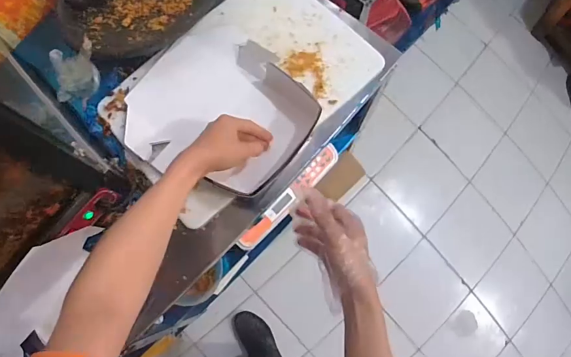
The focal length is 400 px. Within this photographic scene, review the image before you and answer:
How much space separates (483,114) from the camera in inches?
62.18

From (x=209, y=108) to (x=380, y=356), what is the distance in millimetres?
468

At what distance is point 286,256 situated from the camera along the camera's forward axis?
1477 millimetres

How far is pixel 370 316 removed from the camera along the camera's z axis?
491 mm

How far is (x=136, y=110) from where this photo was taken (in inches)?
25.84

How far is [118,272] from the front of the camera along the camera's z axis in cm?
37.5

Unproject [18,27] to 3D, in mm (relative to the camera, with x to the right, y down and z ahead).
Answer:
(-579, -351, 702)

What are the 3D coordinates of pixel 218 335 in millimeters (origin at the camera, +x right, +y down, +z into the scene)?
(-231, 586, 1400)

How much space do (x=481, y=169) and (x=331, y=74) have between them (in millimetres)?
1159

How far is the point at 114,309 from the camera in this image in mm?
359

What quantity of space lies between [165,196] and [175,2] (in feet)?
1.36

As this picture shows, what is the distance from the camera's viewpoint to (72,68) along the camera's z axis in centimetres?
66.7

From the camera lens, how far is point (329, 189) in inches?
44.55

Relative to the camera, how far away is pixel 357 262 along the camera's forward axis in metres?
0.51

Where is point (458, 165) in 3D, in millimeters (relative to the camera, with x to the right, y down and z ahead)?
(715, -53, 1537)
